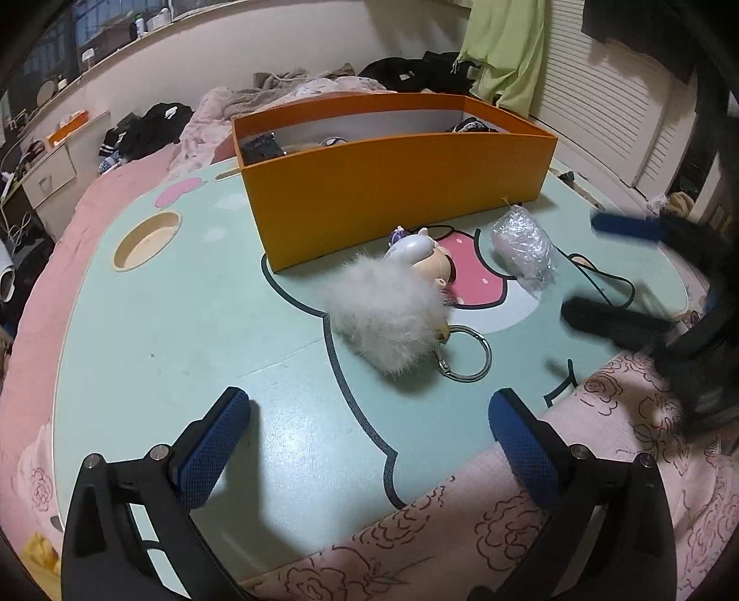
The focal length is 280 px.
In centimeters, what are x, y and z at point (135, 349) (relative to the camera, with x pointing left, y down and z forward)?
(13.8, 2.4, 12.7)

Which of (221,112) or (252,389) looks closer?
(252,389)

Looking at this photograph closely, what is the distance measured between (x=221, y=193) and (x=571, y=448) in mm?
290

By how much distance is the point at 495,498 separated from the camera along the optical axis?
76mm

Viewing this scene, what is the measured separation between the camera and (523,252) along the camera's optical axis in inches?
5.29

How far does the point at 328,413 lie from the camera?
0.369ft

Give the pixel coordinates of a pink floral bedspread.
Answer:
(609, 427)

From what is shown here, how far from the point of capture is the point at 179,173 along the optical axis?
1.660 ft

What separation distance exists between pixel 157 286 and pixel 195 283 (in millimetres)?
35

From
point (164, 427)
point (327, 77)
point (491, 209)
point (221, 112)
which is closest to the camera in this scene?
point (164, 427)

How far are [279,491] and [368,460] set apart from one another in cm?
3.8

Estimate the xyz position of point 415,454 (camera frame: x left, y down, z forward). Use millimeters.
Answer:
(-20, 58, 102)

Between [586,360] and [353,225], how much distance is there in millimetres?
155

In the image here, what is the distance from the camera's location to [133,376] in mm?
117

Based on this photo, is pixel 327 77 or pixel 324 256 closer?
pixel 324 256

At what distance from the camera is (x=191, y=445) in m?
0.066

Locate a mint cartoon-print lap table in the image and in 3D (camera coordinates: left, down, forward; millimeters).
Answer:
(185,323), at (102, 8, 138)

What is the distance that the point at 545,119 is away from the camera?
733 mm

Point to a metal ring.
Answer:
[467,354]

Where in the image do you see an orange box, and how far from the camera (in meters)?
(393, 185), 0.141 meters

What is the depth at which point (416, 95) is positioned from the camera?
0.694 feet

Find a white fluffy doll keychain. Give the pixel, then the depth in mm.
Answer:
(393, 314), 95 mm
